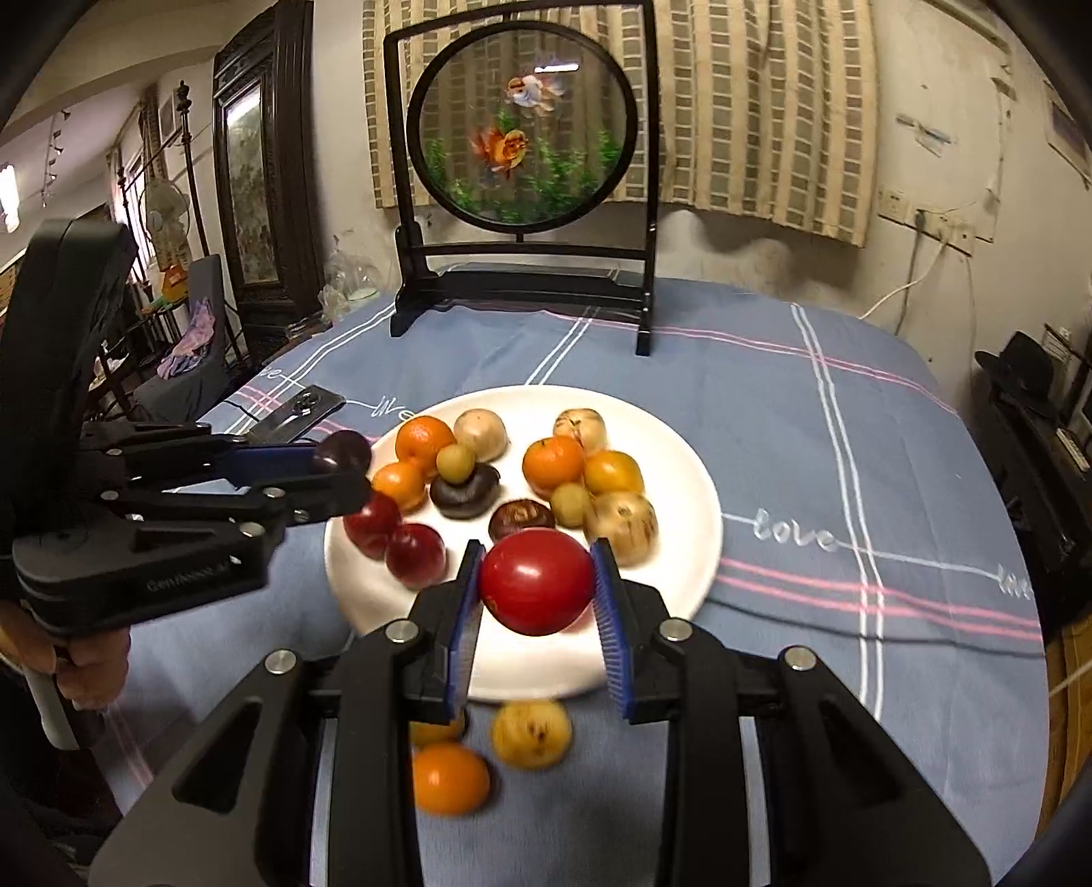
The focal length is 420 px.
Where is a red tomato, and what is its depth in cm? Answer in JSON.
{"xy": [536, 582], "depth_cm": 10.0}
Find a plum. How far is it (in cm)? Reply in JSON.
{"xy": [341, 452], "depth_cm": 16.3}
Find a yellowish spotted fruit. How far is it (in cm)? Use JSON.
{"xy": [530, 734], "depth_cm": 15.1}
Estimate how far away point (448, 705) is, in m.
0.061
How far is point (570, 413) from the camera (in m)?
0.321
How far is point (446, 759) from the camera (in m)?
0.143
